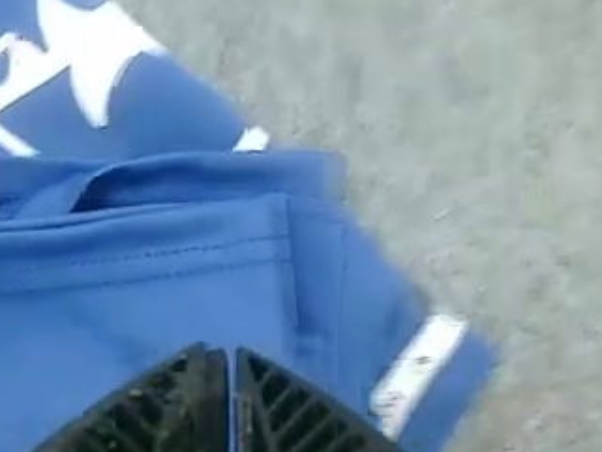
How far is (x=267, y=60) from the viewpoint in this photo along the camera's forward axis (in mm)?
243

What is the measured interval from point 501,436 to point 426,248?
0.213 ft

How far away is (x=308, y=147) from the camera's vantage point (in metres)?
0.247

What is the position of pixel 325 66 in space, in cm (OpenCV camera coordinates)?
(0.7, -4.6, 24.9)

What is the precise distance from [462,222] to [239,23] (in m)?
0.090

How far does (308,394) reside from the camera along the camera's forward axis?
0.394 ft

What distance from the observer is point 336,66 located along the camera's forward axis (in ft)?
0.819

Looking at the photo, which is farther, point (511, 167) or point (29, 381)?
point (511, 167)

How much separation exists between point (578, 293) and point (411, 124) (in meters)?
0.079

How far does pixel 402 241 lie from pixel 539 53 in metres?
0.075

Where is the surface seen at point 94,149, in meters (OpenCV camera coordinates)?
(-0.052, -0.019, 0.214)

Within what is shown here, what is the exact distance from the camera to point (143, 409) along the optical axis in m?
0.116

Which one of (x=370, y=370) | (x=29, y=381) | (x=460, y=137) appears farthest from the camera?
(x=460, y=137)

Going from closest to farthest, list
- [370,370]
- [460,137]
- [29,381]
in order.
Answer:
[29,381], [370,370], [460,137]

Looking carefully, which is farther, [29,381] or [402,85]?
[402,85]

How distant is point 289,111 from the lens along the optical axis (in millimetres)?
245

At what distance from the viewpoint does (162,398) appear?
4.61 inches

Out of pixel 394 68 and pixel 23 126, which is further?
pixel 394 68

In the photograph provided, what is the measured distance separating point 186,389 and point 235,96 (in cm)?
13.4

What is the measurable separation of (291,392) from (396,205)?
0.143 meters

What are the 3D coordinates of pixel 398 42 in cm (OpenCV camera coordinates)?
(2.9, -5.4, 25.6)

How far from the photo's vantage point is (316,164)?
8.62 inches

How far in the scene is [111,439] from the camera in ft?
0.353
